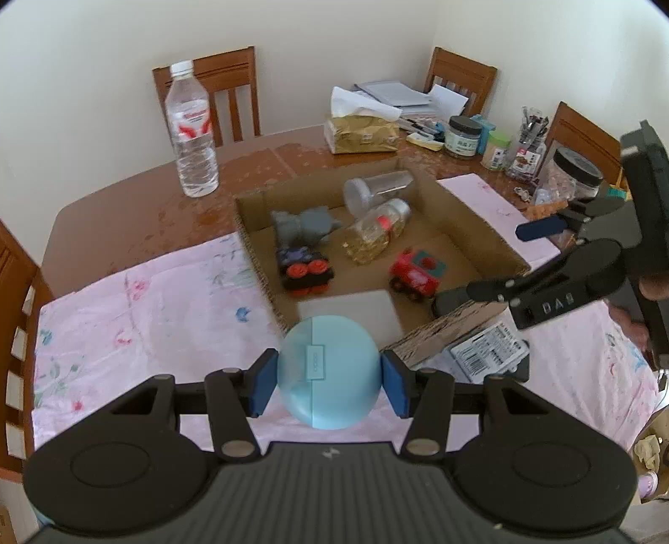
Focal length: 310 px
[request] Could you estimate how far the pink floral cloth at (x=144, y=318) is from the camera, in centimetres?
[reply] 30.7 cm.
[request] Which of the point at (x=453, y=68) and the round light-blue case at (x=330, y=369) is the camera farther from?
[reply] The point at (x=453, y=68).
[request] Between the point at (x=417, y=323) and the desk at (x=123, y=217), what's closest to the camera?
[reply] The point at (x=417, y=323).
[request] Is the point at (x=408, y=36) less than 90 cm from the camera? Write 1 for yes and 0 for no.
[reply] 0
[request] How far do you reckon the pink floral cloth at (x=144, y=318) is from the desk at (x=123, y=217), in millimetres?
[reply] 239 mm.
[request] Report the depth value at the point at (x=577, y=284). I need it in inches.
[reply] 5.4 in.
